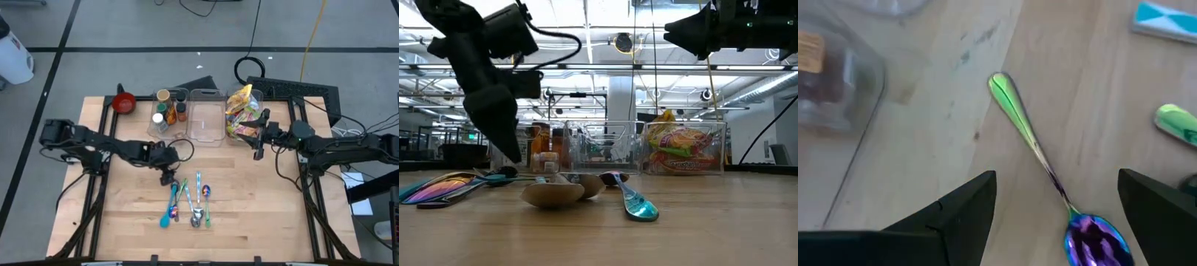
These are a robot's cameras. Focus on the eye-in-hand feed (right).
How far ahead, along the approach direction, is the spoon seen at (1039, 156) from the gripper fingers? 2.9cm
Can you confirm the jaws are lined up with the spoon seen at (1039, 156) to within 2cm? yes
